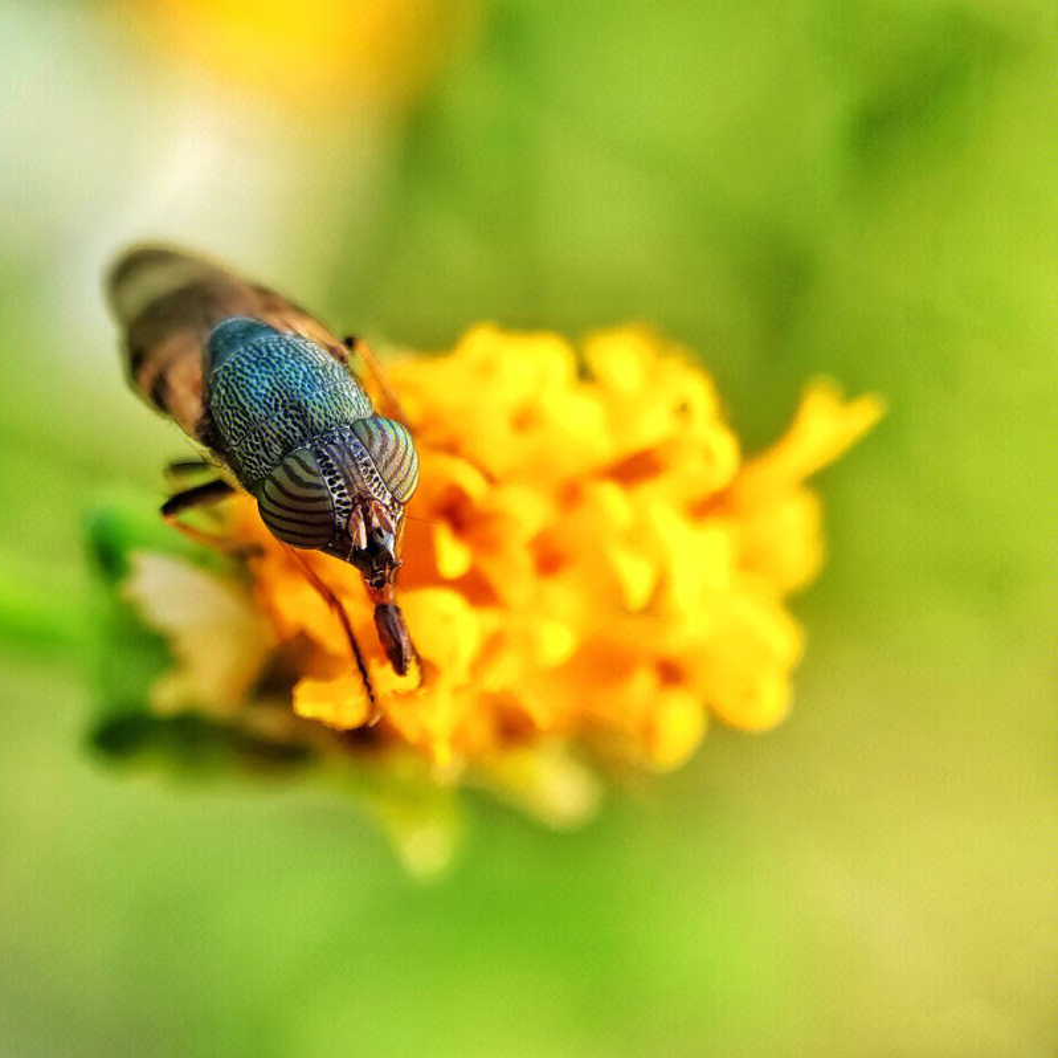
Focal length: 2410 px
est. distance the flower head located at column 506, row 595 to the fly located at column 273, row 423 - 0.005 meters
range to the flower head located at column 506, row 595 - 0.034 meters
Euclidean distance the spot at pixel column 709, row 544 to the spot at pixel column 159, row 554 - 0.008 meters
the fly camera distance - 0.031 meters
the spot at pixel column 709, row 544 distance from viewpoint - 0.035 meters
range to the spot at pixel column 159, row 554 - 0.035 meters
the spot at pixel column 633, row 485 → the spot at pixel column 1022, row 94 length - 0.016 meters
